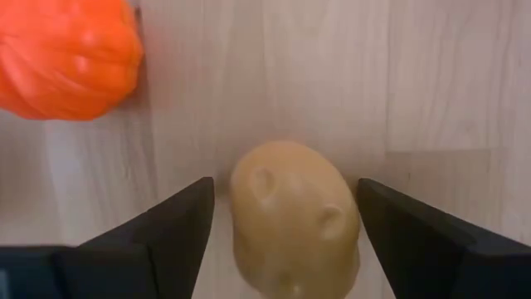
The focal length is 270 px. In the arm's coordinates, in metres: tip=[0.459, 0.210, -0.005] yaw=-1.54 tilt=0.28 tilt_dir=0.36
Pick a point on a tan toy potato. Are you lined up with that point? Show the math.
Tan toy potato: pixel (295, 218)
Where the gripper would land: (290, 193)
Error right in the image ~ 0.002 m
Error up in the image ~ -0.003 m
Image right, in the arm's axes = (cos(yaw), sin(yaw)) = (cos(-1.54), sin(-1.54)) = (0.031, -1.000)
Image up, in the arm's axes = (-sin(yaw), cos(yaw)) = (1.000, 0.031)
Move = error right * image right + error up * image up = 0.002 * (0.031, -1.000) + (-0.003) * (1.000, 0.031) = (-0.003, -0.002) m
New position = tip + move = (0.459, 0.210) + (-0.003, -0.002) = (0.456, 0.208) m
Length of the move = sqrt((-0.003)**2 + (-0.002)**2) = 0.004 m
Lined up (within 0.02 m)? 0.004 < 0.02, so yes
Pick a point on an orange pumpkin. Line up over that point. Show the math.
Orange pumpkin: pixel (70, 46)
Where the gripper would land: (290, 193)
Error right in the image ~ -0.064 m
Error up in the image ~ 0.050 m
Image right, in the arm's axes = (cos(yaw), sin(yaw)) = (cos(-1.54), sin(-1.54)) = (0.031, -1.000)
Image up, in the arm's axes = (-sin(yaw), cos(yaw)) = (1.000, 0.031)
Move = error right * image right + error up * image up = -0.064 * (0.031, -1.000) + 0.050 * (1.000, 0.031) = (0.048, 0.066) m
New position = tip + move = (0.459, 0.210) + (0.048, 0.066) = (0.507, 0.276) m
Length of the move = sqrt(0.048**2 + 0.066**2) = 0.082 m
Already lined up (within 0.02 m)? 0.082 >= 0.02, so no
